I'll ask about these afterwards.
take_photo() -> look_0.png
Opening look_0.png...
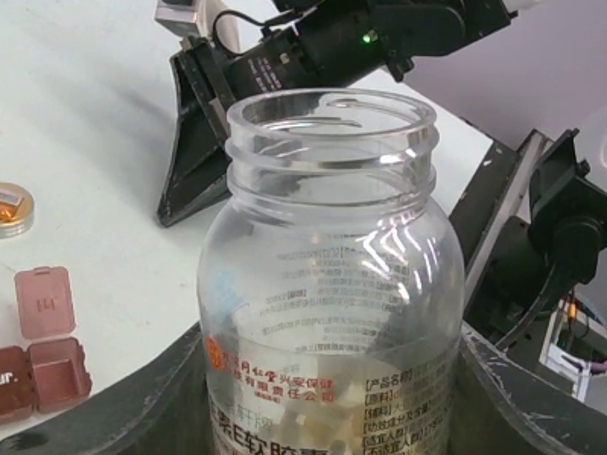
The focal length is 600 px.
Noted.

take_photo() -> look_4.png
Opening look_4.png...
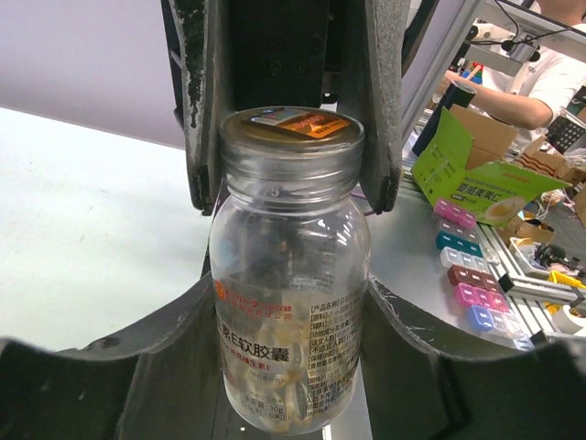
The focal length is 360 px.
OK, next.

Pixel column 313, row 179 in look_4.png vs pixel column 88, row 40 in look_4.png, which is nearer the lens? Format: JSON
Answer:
{"answer": "pixel column 313, row 179 in look_4.png"}
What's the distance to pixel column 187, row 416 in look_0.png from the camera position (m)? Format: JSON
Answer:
{"answer_m": 0.103}
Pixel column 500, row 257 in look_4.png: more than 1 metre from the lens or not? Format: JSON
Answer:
{"answer": false}
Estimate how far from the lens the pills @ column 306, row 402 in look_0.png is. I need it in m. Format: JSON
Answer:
{"answer_m": 0.097}
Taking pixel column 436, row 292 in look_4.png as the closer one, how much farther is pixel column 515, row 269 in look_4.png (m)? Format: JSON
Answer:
{"answer_m": 0.138}
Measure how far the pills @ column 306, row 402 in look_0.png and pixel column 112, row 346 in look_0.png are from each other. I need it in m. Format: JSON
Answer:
{"answer_m": 0.305}
